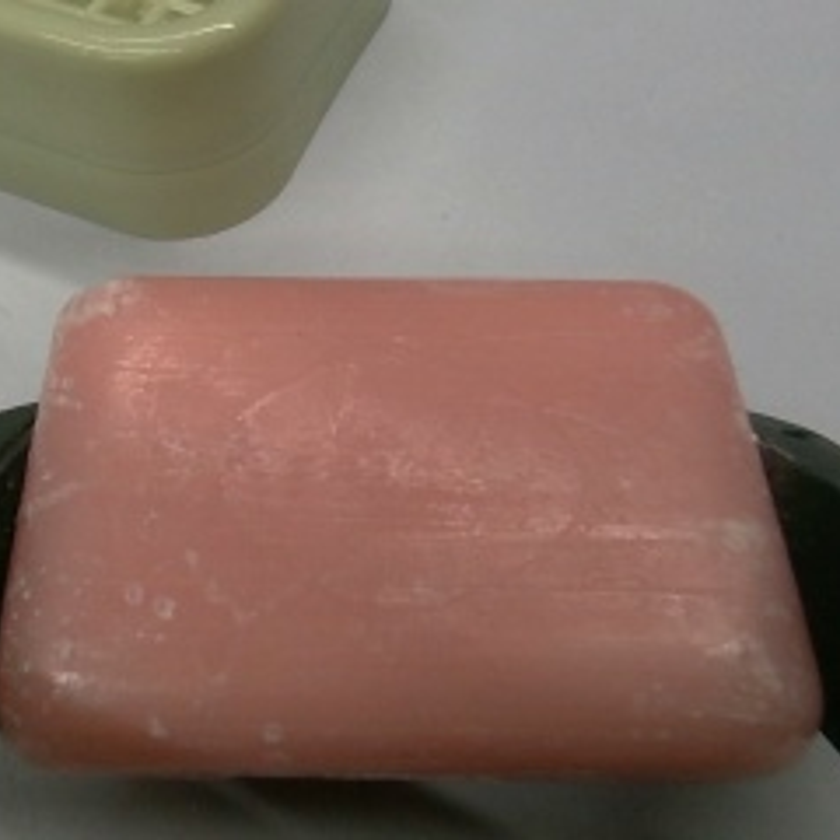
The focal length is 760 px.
how wide the pink soap bar @ <400, 551> is?
Answer:
I'd estimate 4.6 centimeters.
How big is the pink soap bar @ <400, 551> along its longest side?
Answer:
About 6.7 centimeters.
Now find how far the pink soap bar @ <400, 551> is from the pale green soap dish @ <134, 110>.
Answer:
About 7.3 centimeters, straight-line.
the depth at the pink soap bar @ <400, 551>?
Answer:
I'd say 6.4 centimeters.
